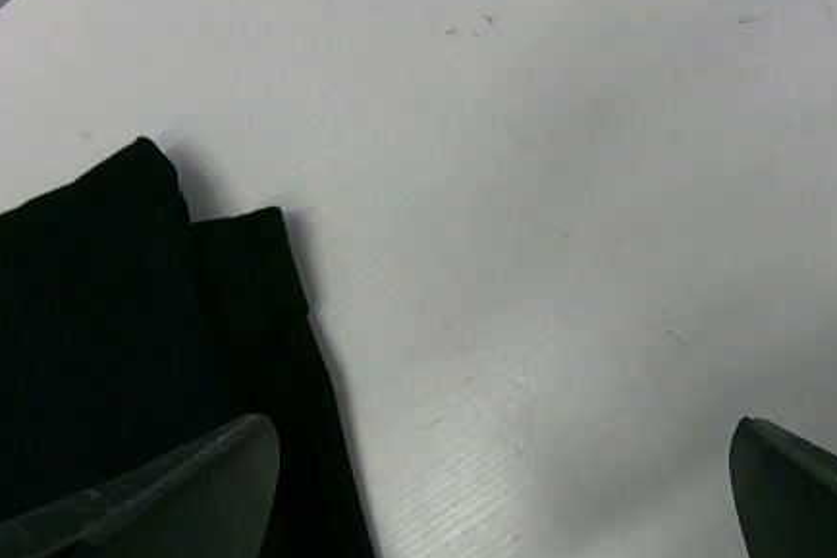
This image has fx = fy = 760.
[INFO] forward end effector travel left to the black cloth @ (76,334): 125 millimeters.
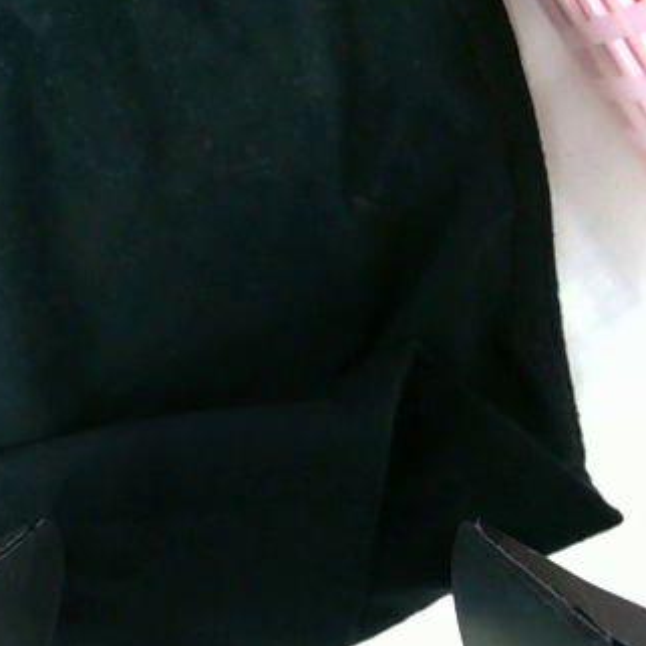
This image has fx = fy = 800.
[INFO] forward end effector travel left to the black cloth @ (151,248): 50 millimeters.
